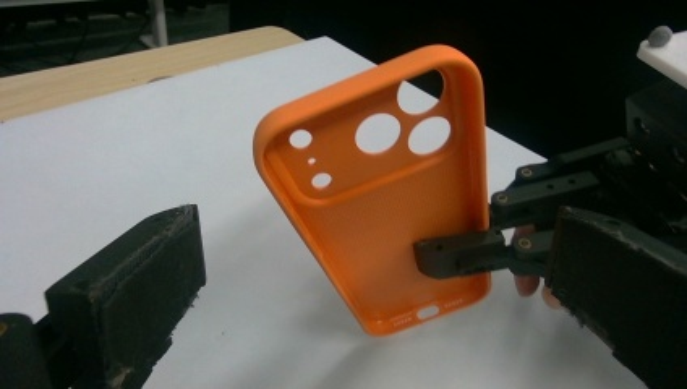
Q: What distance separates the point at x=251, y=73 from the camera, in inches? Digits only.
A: 16
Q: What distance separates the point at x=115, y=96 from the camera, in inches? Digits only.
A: 12
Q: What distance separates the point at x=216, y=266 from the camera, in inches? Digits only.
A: 9
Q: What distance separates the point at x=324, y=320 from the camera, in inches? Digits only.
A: 9
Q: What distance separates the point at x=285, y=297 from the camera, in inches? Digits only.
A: 9
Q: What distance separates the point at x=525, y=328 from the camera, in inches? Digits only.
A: 10
